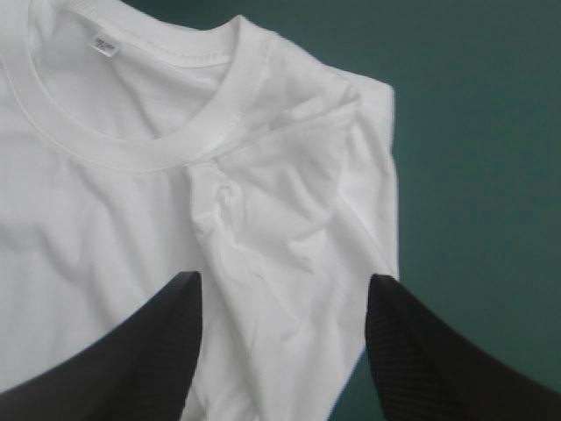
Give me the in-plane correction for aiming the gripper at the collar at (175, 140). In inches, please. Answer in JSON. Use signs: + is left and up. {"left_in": 2.8, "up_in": 0.1}
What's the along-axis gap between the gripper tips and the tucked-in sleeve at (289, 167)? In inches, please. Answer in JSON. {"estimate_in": 6.8}
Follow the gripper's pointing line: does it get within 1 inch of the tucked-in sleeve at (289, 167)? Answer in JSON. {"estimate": true}
